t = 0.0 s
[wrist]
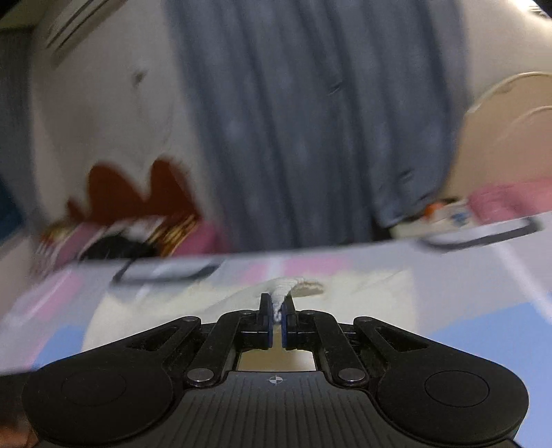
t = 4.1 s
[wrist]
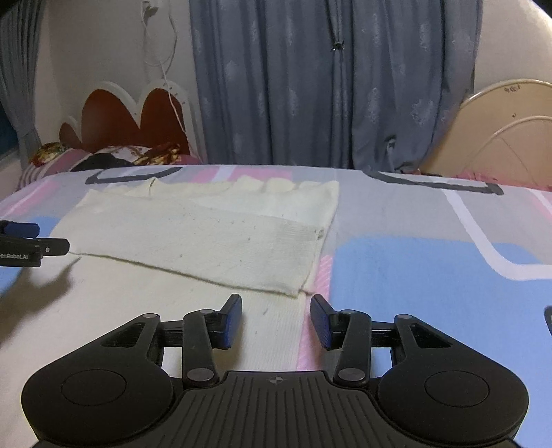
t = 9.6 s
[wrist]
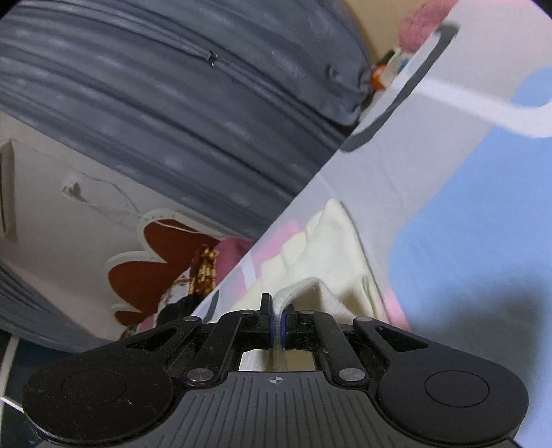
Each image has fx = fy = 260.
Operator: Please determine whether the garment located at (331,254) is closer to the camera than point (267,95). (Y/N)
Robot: Y
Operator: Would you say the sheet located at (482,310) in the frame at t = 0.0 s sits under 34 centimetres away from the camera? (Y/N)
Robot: Y
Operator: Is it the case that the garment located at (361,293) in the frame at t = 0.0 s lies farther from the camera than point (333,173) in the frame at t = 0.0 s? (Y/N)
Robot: N
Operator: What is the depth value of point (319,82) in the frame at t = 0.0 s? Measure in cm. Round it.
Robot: 93
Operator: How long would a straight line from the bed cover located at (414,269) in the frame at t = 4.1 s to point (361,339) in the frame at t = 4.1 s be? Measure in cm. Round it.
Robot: 15
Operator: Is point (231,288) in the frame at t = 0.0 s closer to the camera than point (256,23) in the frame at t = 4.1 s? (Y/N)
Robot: Y
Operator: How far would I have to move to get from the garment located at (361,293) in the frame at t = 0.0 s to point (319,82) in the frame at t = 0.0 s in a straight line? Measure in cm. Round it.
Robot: 97
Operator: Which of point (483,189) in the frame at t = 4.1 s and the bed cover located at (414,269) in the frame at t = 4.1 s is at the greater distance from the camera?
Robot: point (483,189) in the frame at t = 4.1 s
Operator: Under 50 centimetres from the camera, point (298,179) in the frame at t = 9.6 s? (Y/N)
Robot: N
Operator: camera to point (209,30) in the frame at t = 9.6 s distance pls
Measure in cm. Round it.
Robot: 70
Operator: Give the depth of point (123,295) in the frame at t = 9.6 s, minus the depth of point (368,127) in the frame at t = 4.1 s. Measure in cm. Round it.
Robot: 65
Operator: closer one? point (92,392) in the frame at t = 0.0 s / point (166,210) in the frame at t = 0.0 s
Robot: point (92,392) in the frame at t = 0.0 s
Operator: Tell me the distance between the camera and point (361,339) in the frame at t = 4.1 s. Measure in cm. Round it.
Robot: 7
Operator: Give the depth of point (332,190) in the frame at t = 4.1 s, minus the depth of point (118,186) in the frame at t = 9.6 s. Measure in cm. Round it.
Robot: -90
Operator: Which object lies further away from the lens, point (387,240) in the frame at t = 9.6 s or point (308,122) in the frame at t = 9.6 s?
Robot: point (308,122) in the frame at t = 9.6 s
